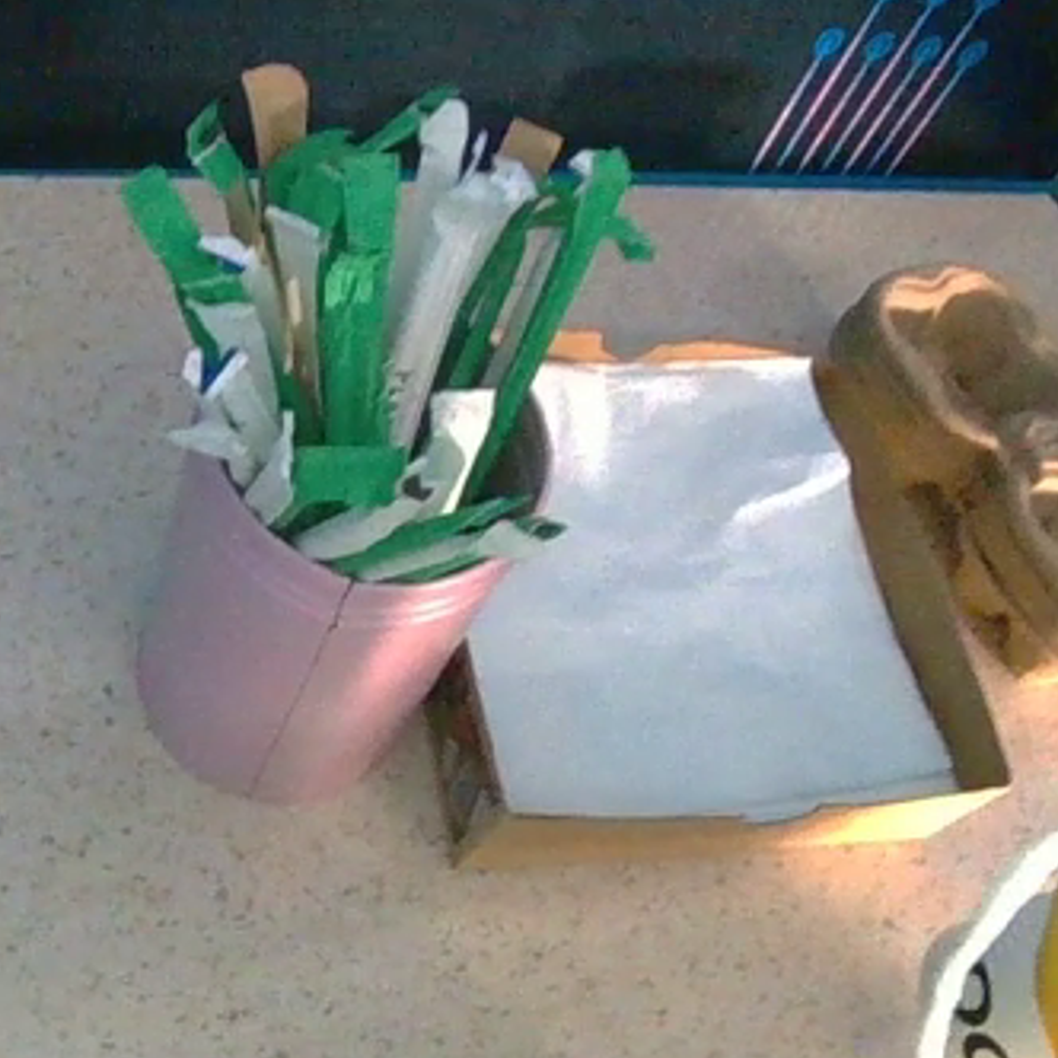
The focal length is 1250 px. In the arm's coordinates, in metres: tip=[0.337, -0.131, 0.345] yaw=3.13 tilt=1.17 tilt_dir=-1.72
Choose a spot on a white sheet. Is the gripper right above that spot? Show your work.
White sheet: at (693, 658)
Where the gripper would land: below the image
Offset right in the image: about 0.198 m
Offset up in the image: about 0.220 m
Image right, in the arm's axes = (cos(yaw), sin(yaw)) = (cos(3.13), sin(3.13)) = (-1.000, 0.012)
Image up, in the arm's axes = (-sin(yaw), cos(yaw)) = (-0.012, -1.000)
Move = offset right * image right + offset up * image up = 0.198 * (-1.000, 0.012) + 0.220 * (-0.012, -1.000) = (-0.201, -0.218) m
New position = tip + move = (0.337, -0.131) + (-0.201, -0.218) = (0.136, -0.349) m
Distance to move = sqrt((-0.201)^2 + (-0.218)^2) = 0.297 m
Lined up (within 0.02 m)? 0.297 >= 0.02, so no
